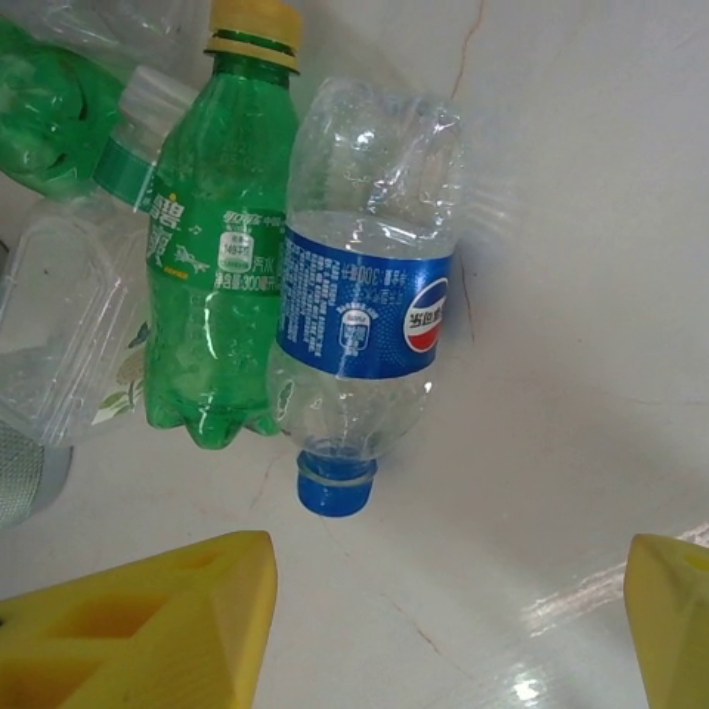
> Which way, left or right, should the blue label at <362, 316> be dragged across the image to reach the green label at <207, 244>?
Left.
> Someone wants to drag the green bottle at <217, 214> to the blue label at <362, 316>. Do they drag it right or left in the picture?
Right.
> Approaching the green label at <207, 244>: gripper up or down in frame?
Up.
